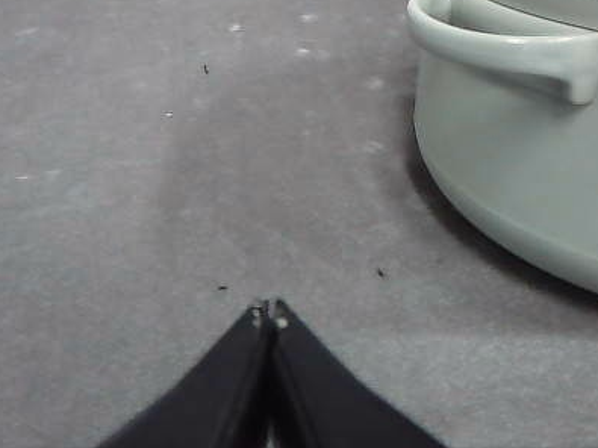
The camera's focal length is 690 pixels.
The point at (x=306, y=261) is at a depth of 32.8 cm.
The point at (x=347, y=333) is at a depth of 28.9 cm.
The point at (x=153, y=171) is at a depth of 40.0 cm.
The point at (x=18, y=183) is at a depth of 39.8 cm.
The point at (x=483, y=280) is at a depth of 30.9 cm.
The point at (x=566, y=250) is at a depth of 26.7 cm.
